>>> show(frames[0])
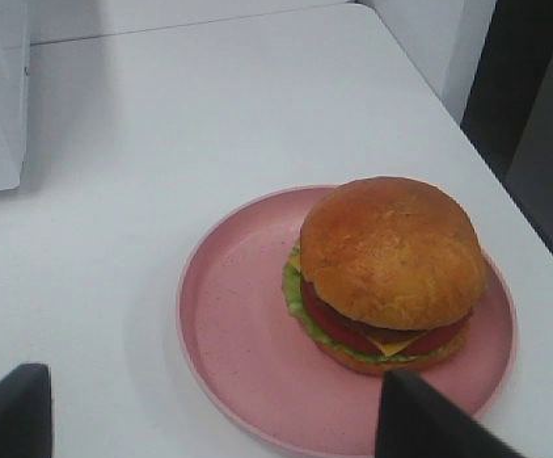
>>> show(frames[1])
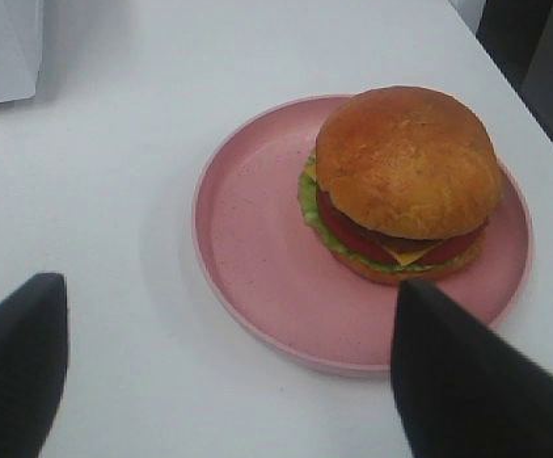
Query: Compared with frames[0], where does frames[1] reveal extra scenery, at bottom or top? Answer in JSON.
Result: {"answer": "bottom"}
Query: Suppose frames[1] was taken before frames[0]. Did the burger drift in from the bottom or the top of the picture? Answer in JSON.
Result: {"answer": "the top"}
